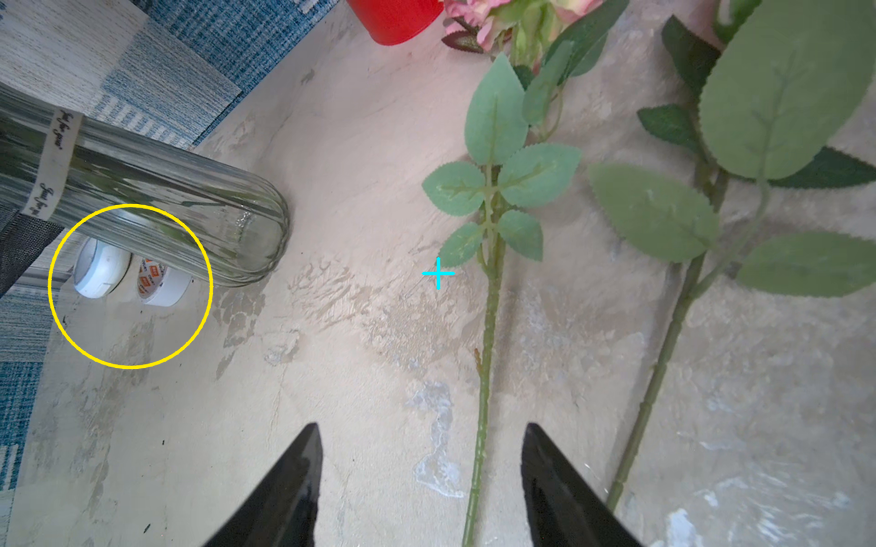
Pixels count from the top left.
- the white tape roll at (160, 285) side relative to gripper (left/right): Left.
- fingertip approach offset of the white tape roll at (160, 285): 25.4 cm.
